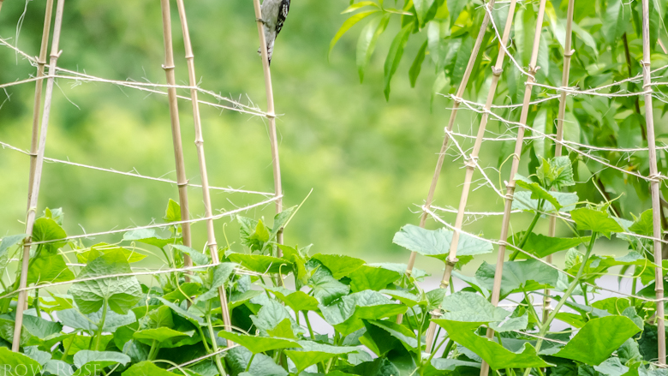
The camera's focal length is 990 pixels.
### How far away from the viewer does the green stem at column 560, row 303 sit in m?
1.58

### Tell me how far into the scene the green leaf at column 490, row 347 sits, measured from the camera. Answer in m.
1.45

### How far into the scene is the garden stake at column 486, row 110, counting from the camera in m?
1.62

